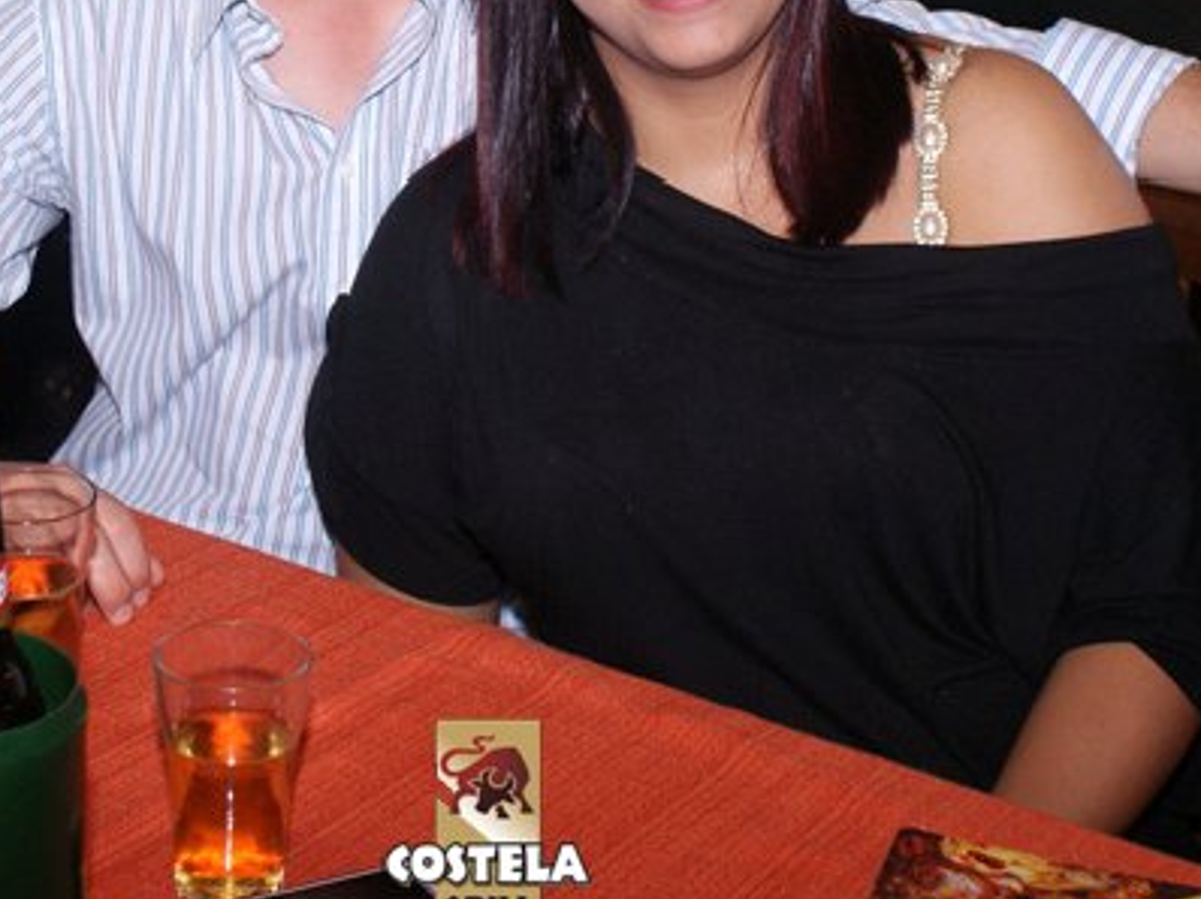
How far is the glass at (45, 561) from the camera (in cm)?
141.3
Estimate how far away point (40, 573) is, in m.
1.379
